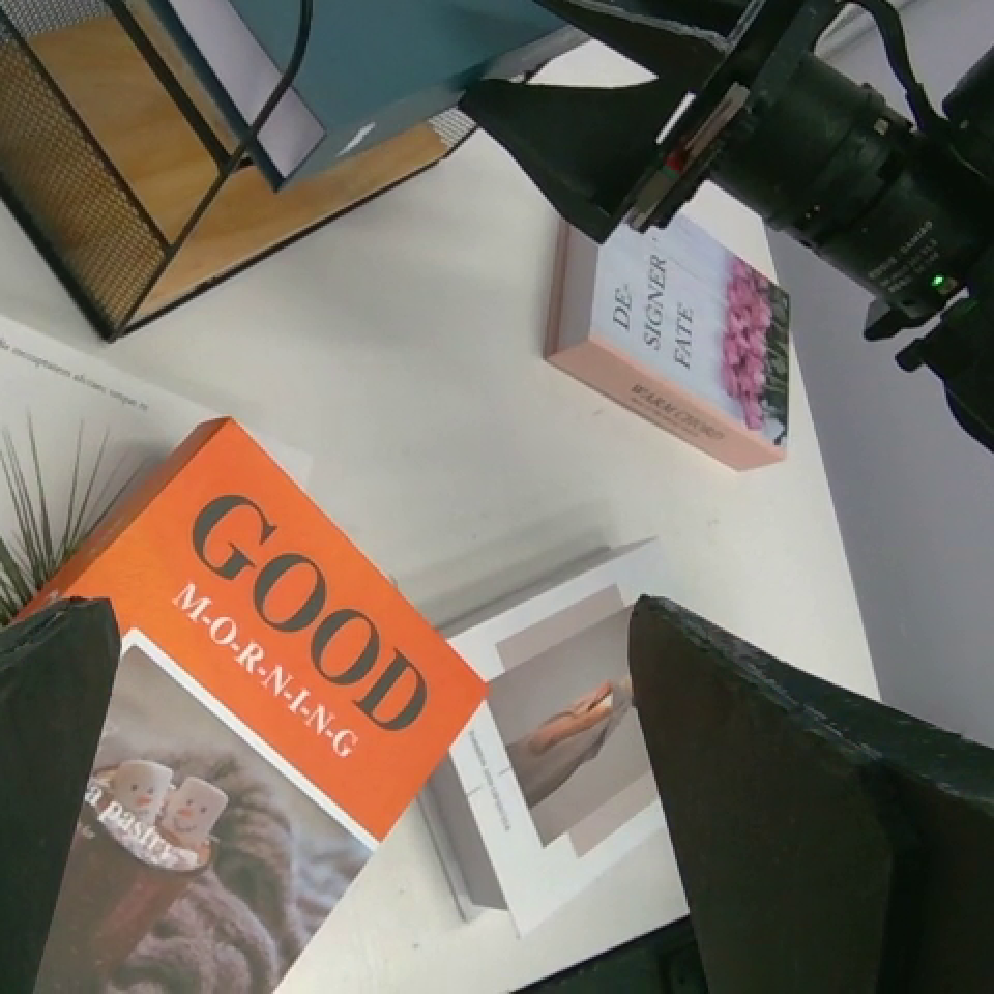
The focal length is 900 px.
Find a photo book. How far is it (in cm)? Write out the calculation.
Location: (537, 802)
Edges: (540, 922), (546, 585)
Span in the image = sqrt((546 - 540)^2 + (922 - 585)^2) = 337 px
Actual span: about 18.4 cm
Distance from the camera = focal length * actual span / span in the image = 900 * 18.4 / 337 = 49.1 cm
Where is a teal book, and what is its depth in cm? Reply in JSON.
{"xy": [398, 52], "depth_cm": 32.9}
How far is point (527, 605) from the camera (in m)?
0.520
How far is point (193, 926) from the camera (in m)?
0.347
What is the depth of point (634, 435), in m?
0.667
